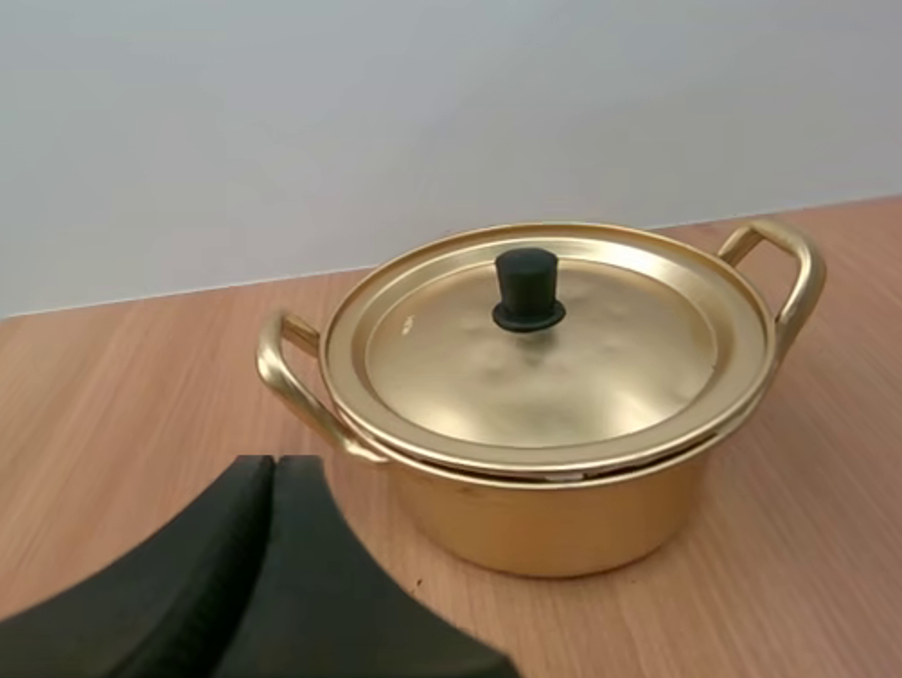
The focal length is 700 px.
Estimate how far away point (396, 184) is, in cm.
47.1
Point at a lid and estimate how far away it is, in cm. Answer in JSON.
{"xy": [610, 364], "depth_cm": 24.4}
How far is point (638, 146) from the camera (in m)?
0.45
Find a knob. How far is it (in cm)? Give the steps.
Pixel: (527, 292)
Endpoints: (529, 249), (529, 331)
Span in pixels = 331 − 249 = 82 px
True span ≈ 3.2 cm
Distance from the camera = focal length × true span ÷ span in pixels = 700 × 3.2 ÷ 82 = 27.3 cm
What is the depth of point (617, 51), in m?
0.42
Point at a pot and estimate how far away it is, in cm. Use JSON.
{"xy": [557, 520], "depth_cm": 22.6}
